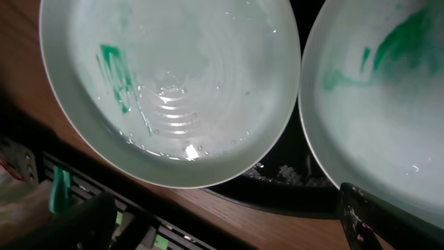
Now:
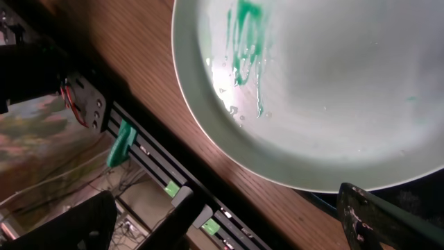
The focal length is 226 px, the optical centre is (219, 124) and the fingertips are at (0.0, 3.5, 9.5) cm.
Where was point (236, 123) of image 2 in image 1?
[138, 146]
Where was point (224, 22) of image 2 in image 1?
[96, 65]
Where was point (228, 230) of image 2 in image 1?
[175, 242]
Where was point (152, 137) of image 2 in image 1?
[88, 176]
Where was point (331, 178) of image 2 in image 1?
[221, 170]
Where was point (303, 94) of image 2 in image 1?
[175, 108]
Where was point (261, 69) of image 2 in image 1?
[137, 96]
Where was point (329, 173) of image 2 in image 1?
[218, 167]
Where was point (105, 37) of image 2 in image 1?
[20, 95]
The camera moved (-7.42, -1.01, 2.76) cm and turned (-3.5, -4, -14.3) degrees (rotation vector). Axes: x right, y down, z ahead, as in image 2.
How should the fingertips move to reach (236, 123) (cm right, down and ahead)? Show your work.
Match in image 1: (138, 146)
Lens distortion: small
Corrected for the turn = (138, 146) rotated by (3.5, 4, 14.3) degrees = (154, 114)
Parallax in x = 154 − 236 = -82 px
Pixels from centre = 154 − 219 = -65 px
Depth = (focal length × move right − pixels from centre × move ahead) / parallax = (226 × (-7.42) − (-65) × 2.76) / (-82) = (-1676.92 − (-179.4)) / (-82) = -1497.52 / (-82) = 18.3 cm
Right of the camera = (x − centre x) × depth / focal length = (236 − 219) × 18.3 / 226 = 1.4 cm
Down from the camera = (y − centre y) × depth / focal length = (123 − 124) × 18.3 / 226 = -0.1 cm
Offset = (right, down, depth) − fingertips = (1.4, -0.1, 18.3) − (0.0, 3.5, 9.5) = (1.4, -3.6, 8.8) cm
If I closed now, would that point be between the fingertips? no
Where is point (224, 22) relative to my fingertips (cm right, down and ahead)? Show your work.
Match in image 1: (96, 65)
Lens distortion: small
Corrected for the turn = (96, 65) rotated by (3.5, 4, 14.3) degrees = (133, 26)
Parallax in x = 133 − 224 = -91 px
Pixels from centre = 133 − 219 = -86 px
Depth = (focal length × move right − pixels from centre × move ahead) / parallax = (226 × (-7.42) − (-86) × 2.76) / (-91) = (-1676.92 − (-237.36)) / (-91) = -1439.56 / (-91) = 15.8 cm
Right of the camera = (x − centre x) × depth / focal length = (224 − 219) × 15.8 / 226 = 0.3 cm
Down from the camera = (y − centre y) × depth / focal length = (22 − 124) × 15.8 / 226 = -7.1 cm
Offset = (right, down, depth) − fingertips = (0.3, -7.1, 15.8) − (0.0, 3.5, 9.5) = (0.3, -10.6, 6.3) cm
If I closed now, would that point be between the fingertips? no
